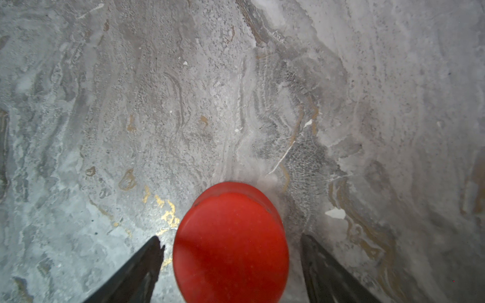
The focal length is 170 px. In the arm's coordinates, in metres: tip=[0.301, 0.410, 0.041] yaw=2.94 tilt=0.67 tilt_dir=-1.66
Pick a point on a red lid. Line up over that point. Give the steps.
Red lid: at (230, 244)
Spot straight below the gripper: (233, 246)
Offset right in the picture ≈ -0.001 m
Offset up in the picture ≈ 0.003 m
Picture right, in the arm's axes = (cos(yaw), sin(yaw)) = (cos(2.94), sin(2.94)) = (-0.980, 0.200)
Picture up, in the arm's axes = (-sin(yaw), cos(yaw)) = (-0.200, -0.980)
Move = offset right × picture right + offset up × picture up = -0.001 × (-0.980, 0.200) + 0.003 × (-0.200, -0.980) = (0.000, -0.003) m
Target = tip + move = (0.301, 0.410) + (0.000, -0.003) = (0.301, 0.407) m
Length of the move = √(0.000² + (-0.003)²) = 0.003 m
Already lined up (within 0.02 m)? 0.003 < 0.02, so yes
